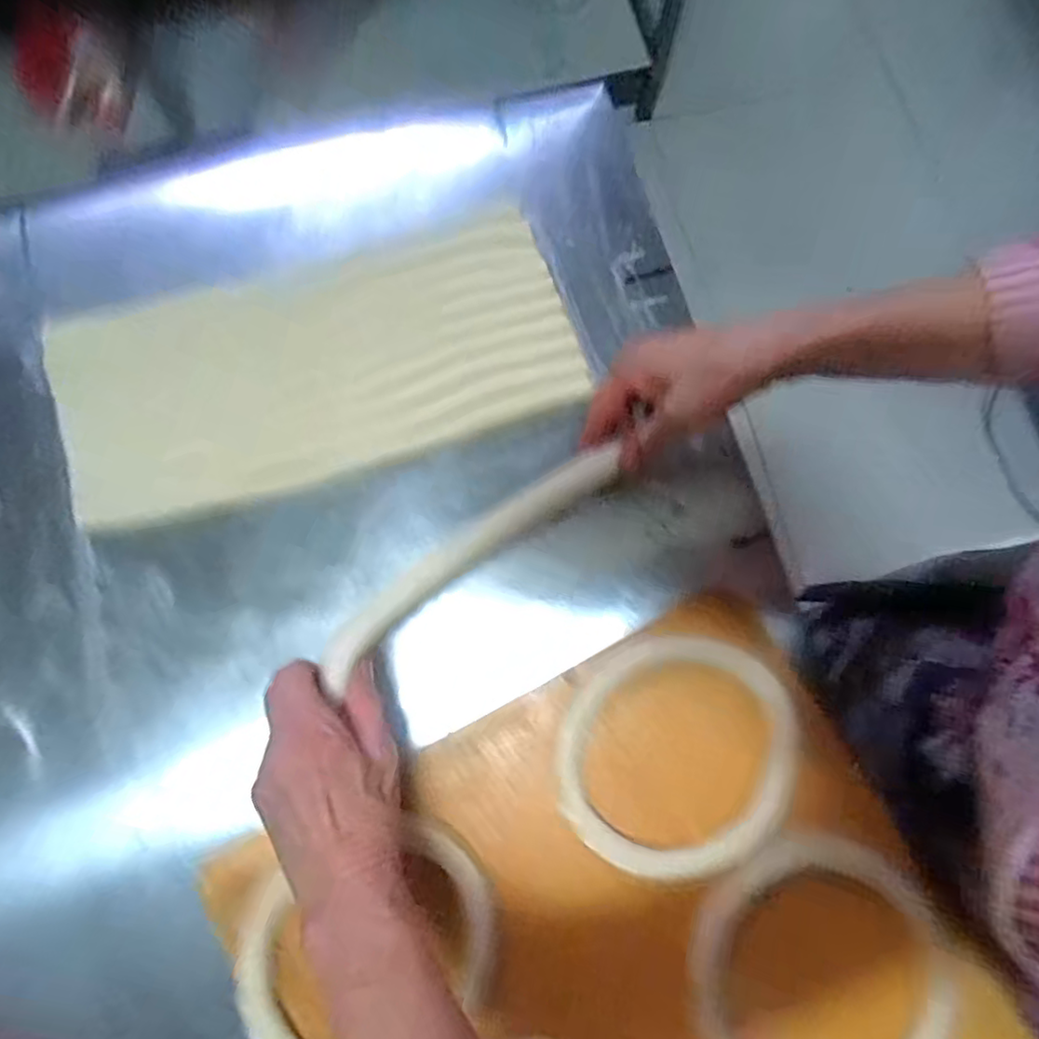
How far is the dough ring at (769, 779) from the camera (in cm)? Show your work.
Opposite edges: (678, 634), (678, 883)
Actual size ~ 17.1 cm
Size in the image = 883 - 634 = 249 px
Focal length ~ 640 px
Distance from the camera = focal length * actual size / size in the image = 640 * 17.1 / 249 = 44.0 cm
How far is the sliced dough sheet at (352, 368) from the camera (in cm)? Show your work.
Opposite edges: (61, 437), (563, 306)
Actual size ~ 39.8 cm
Size in the image = sqrt((563 - 61)**2 + (437 - 306)**2) = 519 px
Distance from the camera = focal length * actual size / size in the image = 640 * 39.8 / 519 = 49.1 cm
